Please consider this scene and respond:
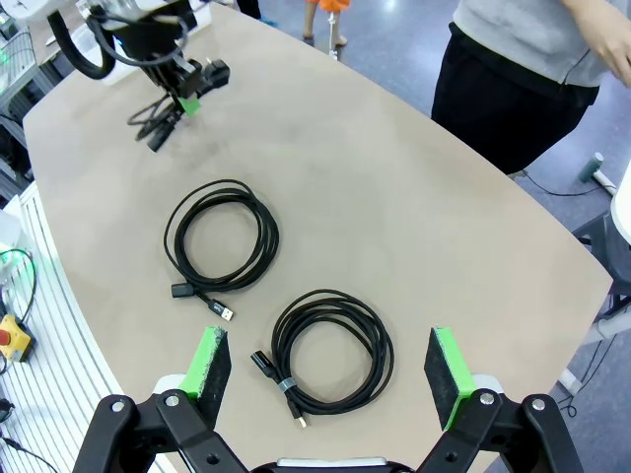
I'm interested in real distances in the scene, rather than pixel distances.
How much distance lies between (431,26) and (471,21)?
6.111 feet

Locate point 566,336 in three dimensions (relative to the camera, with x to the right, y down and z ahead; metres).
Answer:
(0.319, 0.116, 0.368)

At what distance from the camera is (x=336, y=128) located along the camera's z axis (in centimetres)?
52.4

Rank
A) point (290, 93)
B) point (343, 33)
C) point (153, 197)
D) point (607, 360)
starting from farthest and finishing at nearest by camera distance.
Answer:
point (343, 33), point (607, 360), point (290, 93), point (153, 197)

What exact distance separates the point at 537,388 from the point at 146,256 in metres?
0.55

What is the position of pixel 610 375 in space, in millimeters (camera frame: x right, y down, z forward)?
(1225, 544, 1050)

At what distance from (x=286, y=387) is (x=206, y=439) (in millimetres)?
312

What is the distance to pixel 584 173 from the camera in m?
1.36

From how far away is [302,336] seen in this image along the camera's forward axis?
409mm

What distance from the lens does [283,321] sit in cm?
40.8

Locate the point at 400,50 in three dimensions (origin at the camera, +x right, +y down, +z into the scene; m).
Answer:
(0.494, -1.159, 1.859)

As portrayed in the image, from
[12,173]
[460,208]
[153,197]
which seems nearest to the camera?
[460,208]

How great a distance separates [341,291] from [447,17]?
2428 millimetres

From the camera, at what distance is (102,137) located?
589 millimetres

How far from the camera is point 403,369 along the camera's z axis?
382 mm

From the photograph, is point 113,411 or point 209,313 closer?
point 113,411

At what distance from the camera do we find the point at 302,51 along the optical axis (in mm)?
611

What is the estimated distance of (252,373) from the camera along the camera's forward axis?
0.40 m

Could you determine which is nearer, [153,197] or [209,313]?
[209,313]

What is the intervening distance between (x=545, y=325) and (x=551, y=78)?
414 millimetres

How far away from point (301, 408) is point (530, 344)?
287 millimetres

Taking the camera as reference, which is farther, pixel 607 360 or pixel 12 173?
pixel 12 173

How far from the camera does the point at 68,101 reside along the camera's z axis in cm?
66.5
